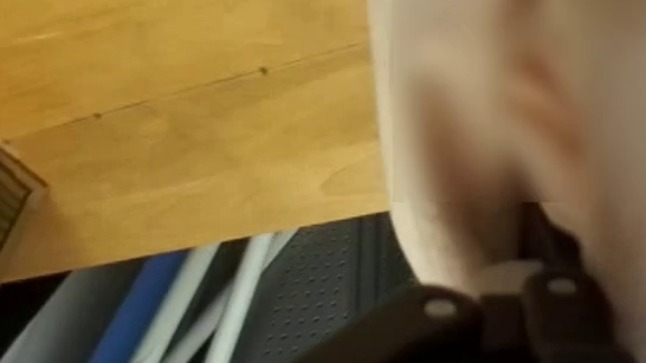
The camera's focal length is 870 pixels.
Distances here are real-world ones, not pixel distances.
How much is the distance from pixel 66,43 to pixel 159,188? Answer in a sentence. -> Taking depth into account, pixel 66,43 and pixel 159,188 are 14.7 centimeters apart.
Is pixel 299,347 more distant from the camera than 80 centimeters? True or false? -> True.
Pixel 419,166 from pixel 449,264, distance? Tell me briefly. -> The distance separating pixel 419,166 and pixel 449,264 is roughly 2.1 centimeters.
